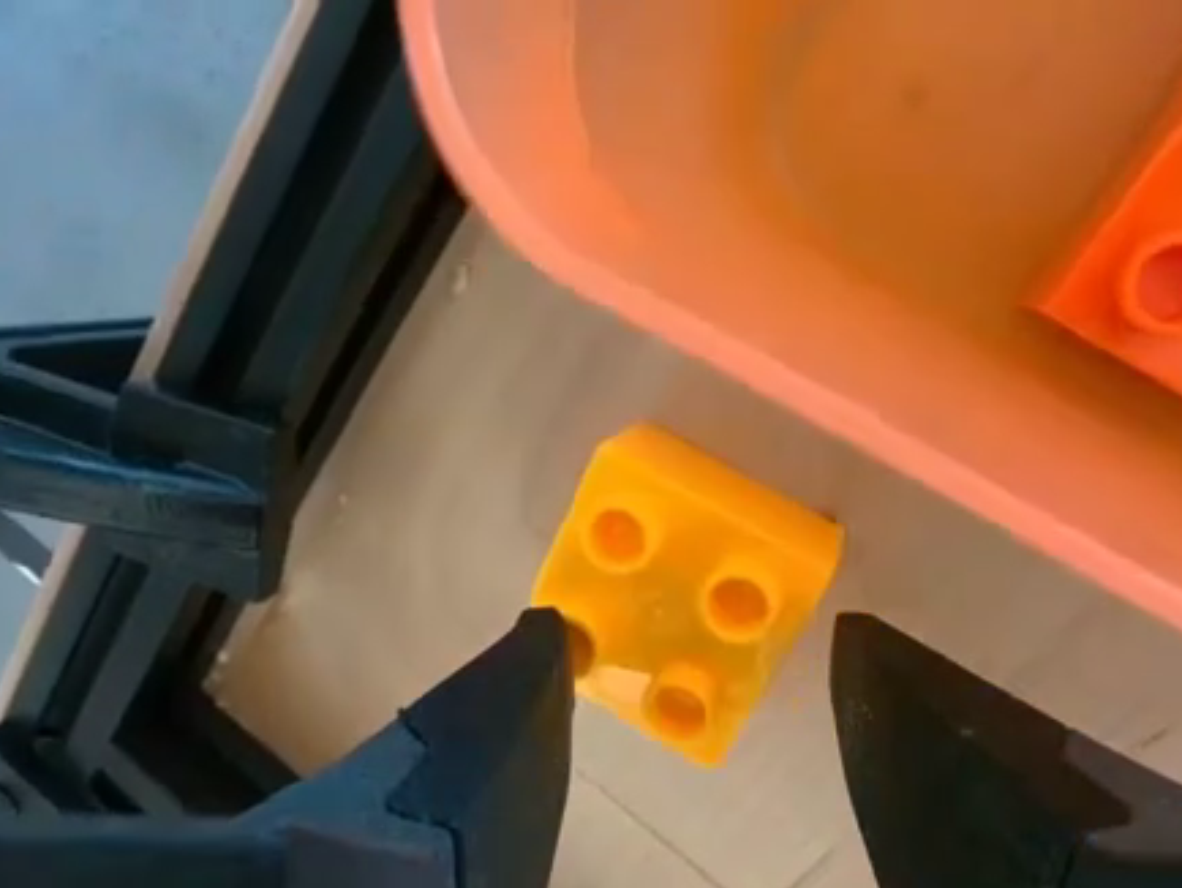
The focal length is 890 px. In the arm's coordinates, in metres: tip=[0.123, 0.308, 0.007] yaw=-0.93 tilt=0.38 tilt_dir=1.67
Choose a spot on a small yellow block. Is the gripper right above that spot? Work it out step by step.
Small yellow block: pixel (687, 584)
Spot straight below the gripper: (707, 654)
Gap right in the picture ≈ -0.001 m
Gap up in the picture ≈ 0.011 m
Picture right, in the arm's axes = (cos(yaw), sin(yaw)) = (cos(-0.93), sin(-0.93)) = (0.598, -0.802)
Picture up, in the arm's axes = (-sin(yaw), cos(yaw)) = (0.802, 0.598)
Move = gap right * picture right + gap up * picture up = -0.001 * (0.598, -0.802) + 0.011 * (0.802, 0.598) = (0.008, 0.007) m
Target = tip + move = (0.123, 0.308) + (0.008, 0.007) = (0.131, 0.315) m
Length of the move = sqrt(0.008^2 + 0.007^2) = 0.011 m
Lined up (within 0.02 m)? 0.011 < 0.02, so yes
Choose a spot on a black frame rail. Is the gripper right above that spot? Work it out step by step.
Black frame rail: pixel (325, 241)
Spot straight below the gripper: (707, 654)
Gap right in the picture ≈ -0.050 m
Gap up in the picture ≈ 0.052 m
Picture right, in the arm's axes = (cos(yaw), sin(yaw)) = (cos(-0.93), sin(-0.93)) = (0.598, -0.802)
Picture up, in the arm's axes = (-sin(yaw), cos(yaw)) = (0.802, 0.598)
Move = gap right * picture right + gap up * picture up = -0.050 * (0.598, -0.802) + 0.052 * (0.802, 0.598) = (0.012, 0.071) m
Target = tip + move = (0.123, 0.308) + (0.012, 0.071) = (0.135, 0.379) m
Length of the move = sqrt(0.012^2 + 0.071^2) = 0.072 m
Lined up (within 0.02 m)? 0.072 >= 0.02, so no
